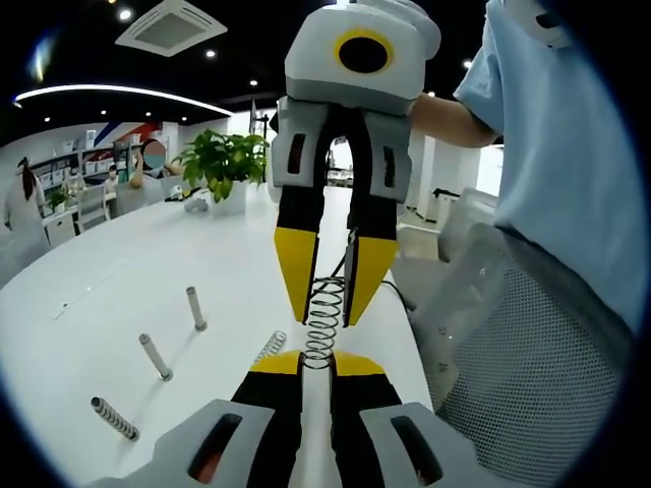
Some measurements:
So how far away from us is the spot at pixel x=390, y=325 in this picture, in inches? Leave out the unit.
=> 10.3
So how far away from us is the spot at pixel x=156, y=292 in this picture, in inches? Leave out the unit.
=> 10.9
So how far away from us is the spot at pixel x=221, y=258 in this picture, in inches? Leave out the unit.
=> 16.2
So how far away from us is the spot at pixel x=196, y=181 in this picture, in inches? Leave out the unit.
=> 28.5
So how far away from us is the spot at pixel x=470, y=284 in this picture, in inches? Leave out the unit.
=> 8.4
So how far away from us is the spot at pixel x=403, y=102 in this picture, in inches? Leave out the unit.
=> 3.8
